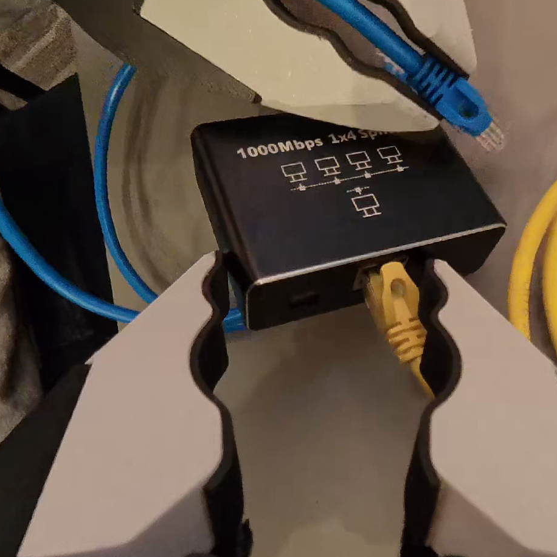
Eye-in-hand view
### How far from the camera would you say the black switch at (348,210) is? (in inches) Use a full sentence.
The distance from the camera to the black switch at (348,210) is 5.6in.

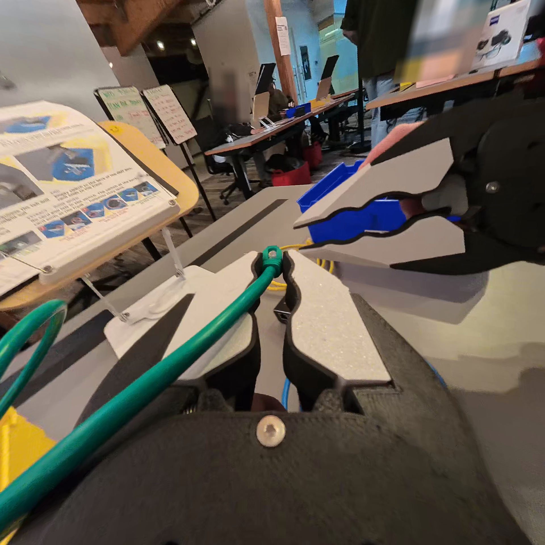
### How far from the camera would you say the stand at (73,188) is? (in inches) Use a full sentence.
The distance from the camera to the stand at (73,188) is 14.0in.

